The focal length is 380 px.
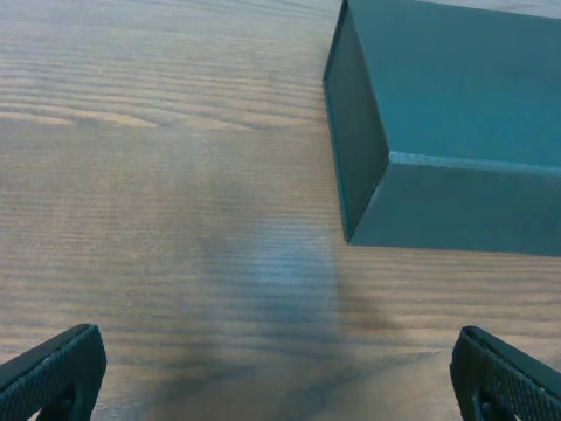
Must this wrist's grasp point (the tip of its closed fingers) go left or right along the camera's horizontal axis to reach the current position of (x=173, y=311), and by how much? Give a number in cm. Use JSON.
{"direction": "left", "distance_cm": 5.7}

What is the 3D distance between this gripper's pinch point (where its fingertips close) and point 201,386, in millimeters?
114

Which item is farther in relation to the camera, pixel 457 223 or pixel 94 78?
pixel 94 78

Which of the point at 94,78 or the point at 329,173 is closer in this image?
the point at 329,173

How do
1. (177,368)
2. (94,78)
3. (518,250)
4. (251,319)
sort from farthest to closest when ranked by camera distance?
1. (94,78)
2. (518,250)
3. (251,319)
4. (177,368)

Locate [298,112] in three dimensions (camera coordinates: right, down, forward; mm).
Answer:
(15, -84, 326)

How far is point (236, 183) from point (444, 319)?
16.0 cm

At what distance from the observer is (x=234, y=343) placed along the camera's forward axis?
8.01 inches

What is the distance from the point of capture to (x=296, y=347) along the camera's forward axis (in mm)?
206

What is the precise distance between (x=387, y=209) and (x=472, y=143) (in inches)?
2.21

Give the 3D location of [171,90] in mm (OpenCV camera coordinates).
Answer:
(-93, -102, 321)

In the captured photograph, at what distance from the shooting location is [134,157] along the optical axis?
0.272 metres

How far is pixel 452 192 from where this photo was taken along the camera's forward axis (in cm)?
20.8

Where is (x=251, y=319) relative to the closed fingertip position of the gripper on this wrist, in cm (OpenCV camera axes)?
(-1.4, 2.7, 11.7)

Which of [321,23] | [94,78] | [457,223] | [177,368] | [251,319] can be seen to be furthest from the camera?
[321,23]

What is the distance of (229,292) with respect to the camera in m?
0.220

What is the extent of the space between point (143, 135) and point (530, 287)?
0.291 meters

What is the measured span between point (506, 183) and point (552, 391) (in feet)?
0.539

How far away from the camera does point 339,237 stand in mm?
253

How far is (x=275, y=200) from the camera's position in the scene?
265mm

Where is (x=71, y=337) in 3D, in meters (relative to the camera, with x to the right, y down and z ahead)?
(-0.046, 0.028, 0.083)

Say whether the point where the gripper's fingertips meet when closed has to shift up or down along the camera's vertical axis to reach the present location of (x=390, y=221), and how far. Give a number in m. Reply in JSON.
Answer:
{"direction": "up", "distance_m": 0.027}

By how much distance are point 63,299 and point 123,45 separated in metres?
0.254

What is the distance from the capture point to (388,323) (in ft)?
0.725

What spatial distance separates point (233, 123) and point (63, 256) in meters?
0.158

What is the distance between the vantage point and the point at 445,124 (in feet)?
0.675

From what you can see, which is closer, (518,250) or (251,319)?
(251,319)
